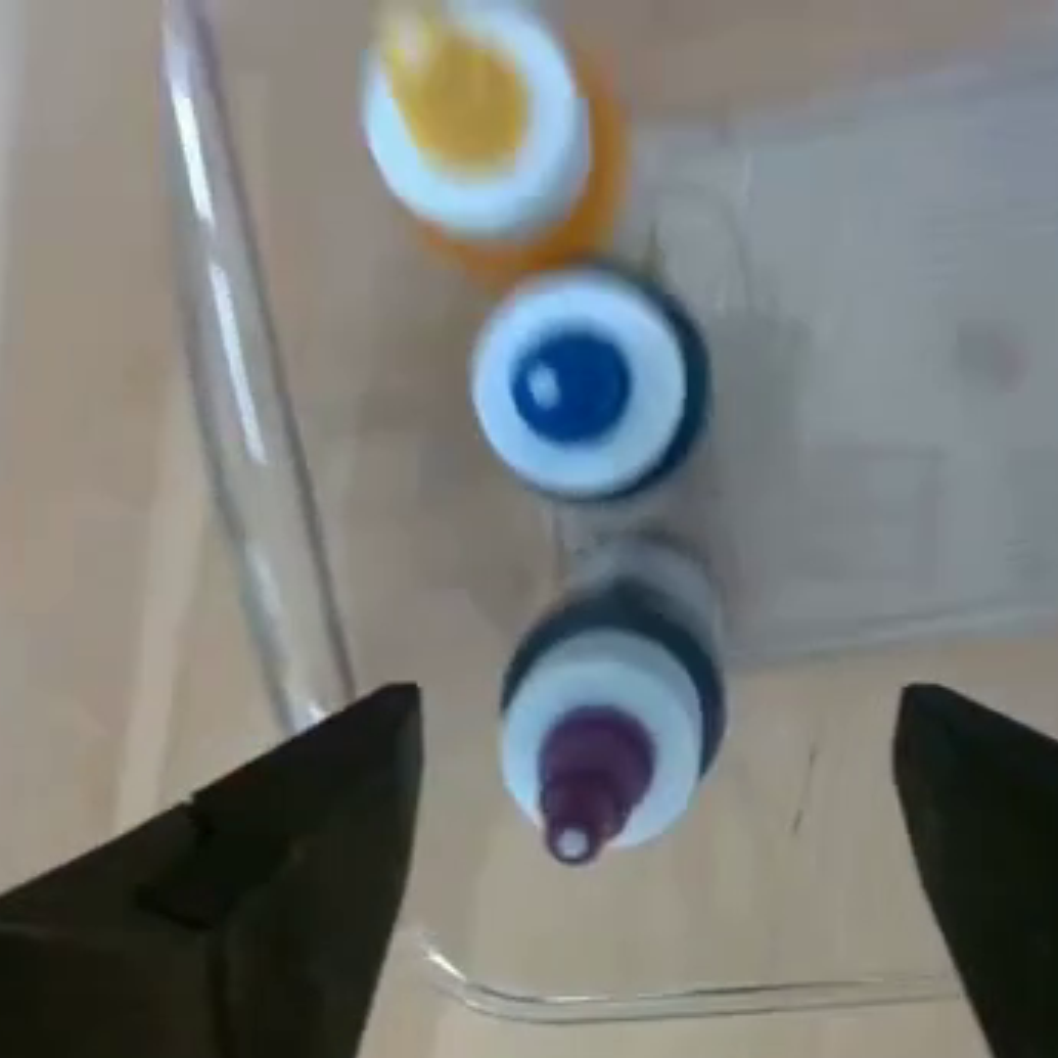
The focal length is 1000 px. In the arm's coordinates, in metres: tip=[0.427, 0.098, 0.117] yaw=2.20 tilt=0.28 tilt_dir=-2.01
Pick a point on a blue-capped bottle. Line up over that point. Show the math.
Blue-capped bottle: at (587, 372)
Spot straight below the gripper: (674, 688)
Offset right in the picture ≈ -0.010 m
Offset up in the picture ≈ 0.041 m
Picture right, in the arm's axes = (cos(yaw), sin(yaw)) = (cos(2.20), sin(2.20)) = (-0.589, 0.808)
Picture up, in the arm's axes = (-sin(yaw), cos(yaw)) = (-0.808, -0.589)
Move = offset right * picture right + offset up * picture up = -0.010 * (-0.589, 0.808) + 0.041 * (-0.808, -0.589) = (-0.027, -0.032) m
New position = tip + move = (0.427, 0.098) + (-0.027, -0.032) = (0.400, 0.066) m
Length of the move = sqrt((-0.027)^2 + (-0.032)^2) = 0.042 m
Lined up already (within 0.02 m)? 0.042 >= 0.02, so no
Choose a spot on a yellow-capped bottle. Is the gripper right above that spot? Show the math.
Yellow-capped bottle: at (492, 124)
Spot straight below the gripper: (674, 688)
Offset right in the picture ≈ -0.020 m
Offset up in the picture ≈ 0.069 m
Picture right, in the arm's axes = (cos(yaw), sin(yaw)) = (cos(2.20), sin(2.20)) = (-0.589, 0.808)
Picture up, in the arm's axes = (-sin(yaw), cos(yaw)) = (-0.808, -0.589)
Move = offset right * picture right + offset up * picture up = -0.020 * (-0.589, 0.808) + 0.069 * (-0.808, -0.589) = (-0.044, -0.057) m
New position = tip + move = (0.427, 0.098) + (-0.044, -0.057) = (0.383, 0.041) m
Length of the move = sqrt((-0.044)^2 + (-0.057)^2) = 0.072 m
Lined up (within 0.02 m)? 0.072 >= 0.02, so no
